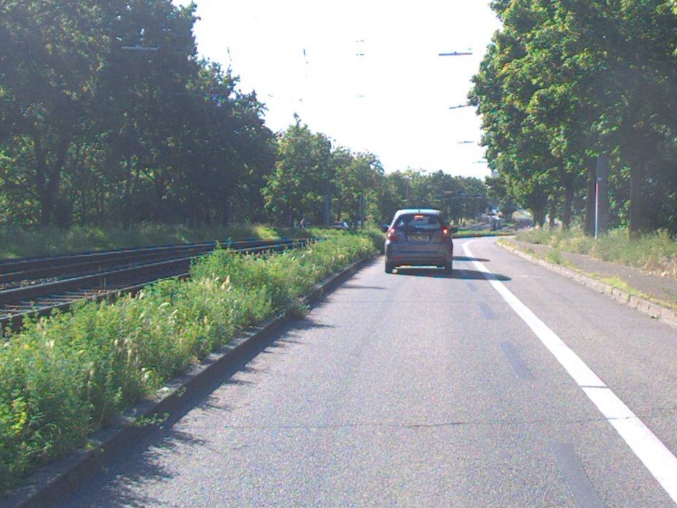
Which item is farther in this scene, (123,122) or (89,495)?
(123,122)

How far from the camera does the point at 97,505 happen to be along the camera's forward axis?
6325 millimetres

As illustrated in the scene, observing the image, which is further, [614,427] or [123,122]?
[123,122]

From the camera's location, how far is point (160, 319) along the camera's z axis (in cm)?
1044

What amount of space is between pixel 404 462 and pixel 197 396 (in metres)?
2.89

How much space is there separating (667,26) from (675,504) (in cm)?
2021

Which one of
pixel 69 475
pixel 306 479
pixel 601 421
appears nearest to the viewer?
pixel 69 475

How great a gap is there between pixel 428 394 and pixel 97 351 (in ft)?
9.52

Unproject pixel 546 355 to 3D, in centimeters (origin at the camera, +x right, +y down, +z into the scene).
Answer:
(219, 102, 1237)

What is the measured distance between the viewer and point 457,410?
8960mm

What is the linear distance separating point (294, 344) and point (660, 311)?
7.37 m

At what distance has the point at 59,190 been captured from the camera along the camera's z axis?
78.0 meters

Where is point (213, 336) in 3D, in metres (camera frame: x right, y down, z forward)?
(-1.14, 0.72, 11.09)

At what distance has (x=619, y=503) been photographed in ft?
20.5

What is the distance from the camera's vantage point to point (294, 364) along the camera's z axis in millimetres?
11643

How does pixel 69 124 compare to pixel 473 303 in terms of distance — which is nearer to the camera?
pixel 473 303

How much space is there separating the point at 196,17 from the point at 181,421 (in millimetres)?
62789

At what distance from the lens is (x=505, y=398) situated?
9.51 m

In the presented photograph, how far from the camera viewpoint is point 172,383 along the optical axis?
9505mm

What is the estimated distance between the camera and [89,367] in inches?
298

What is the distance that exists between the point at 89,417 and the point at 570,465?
2.90 meters

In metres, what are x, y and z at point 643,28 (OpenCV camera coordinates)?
(6.82, -4.81, 25.83)

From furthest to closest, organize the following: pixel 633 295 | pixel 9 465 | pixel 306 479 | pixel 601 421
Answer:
pixel 633 295
pixel 601 421
pixel 306 479
pixel 9 465
